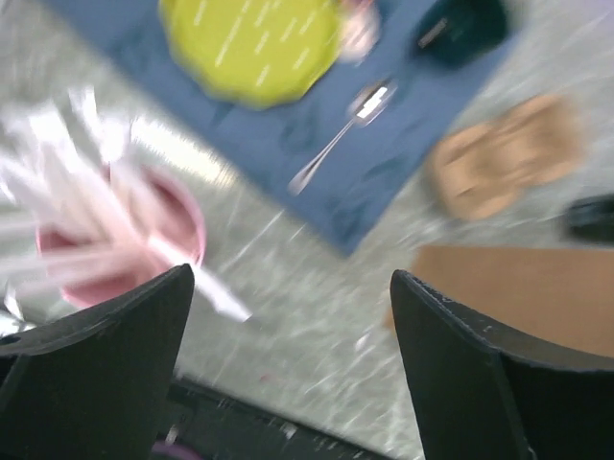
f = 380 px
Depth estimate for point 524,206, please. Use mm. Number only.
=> 535
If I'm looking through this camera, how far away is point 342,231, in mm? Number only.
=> 455
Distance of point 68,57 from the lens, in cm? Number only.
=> 37.7
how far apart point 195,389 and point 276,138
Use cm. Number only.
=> 29.8
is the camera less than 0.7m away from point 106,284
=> Yes.
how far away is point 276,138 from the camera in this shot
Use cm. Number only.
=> 43.1
